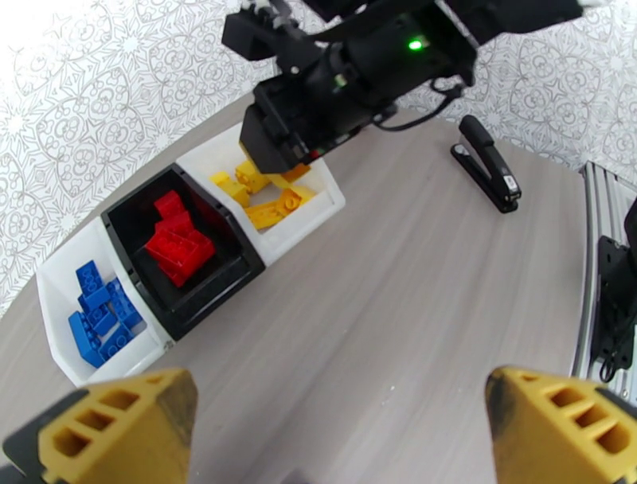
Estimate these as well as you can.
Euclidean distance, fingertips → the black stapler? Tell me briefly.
Right now, the black stapler is 40.0 centimeters from the gripper tips.
